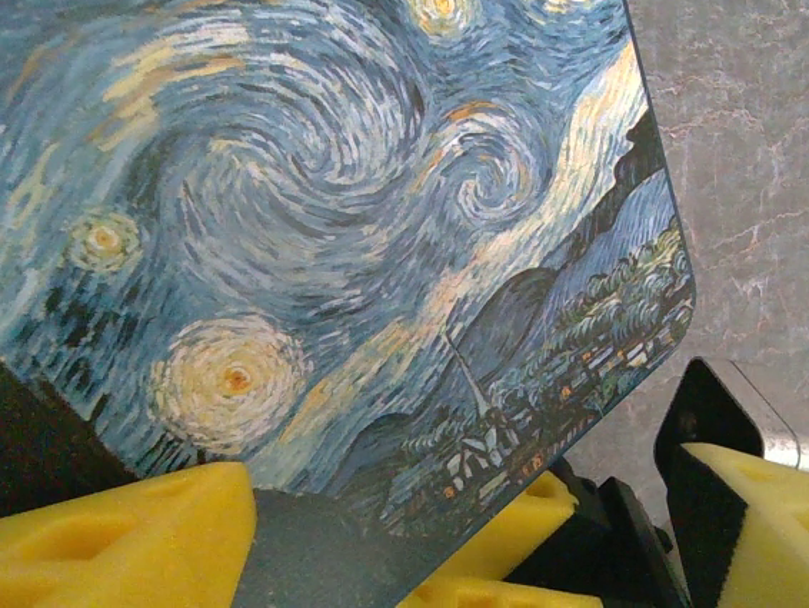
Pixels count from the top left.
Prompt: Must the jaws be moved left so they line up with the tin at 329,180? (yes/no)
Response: yes

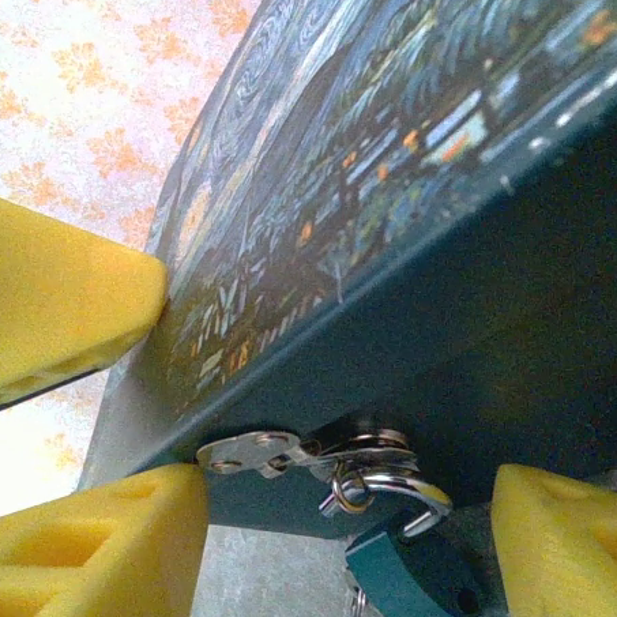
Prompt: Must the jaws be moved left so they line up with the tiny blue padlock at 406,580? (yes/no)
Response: no

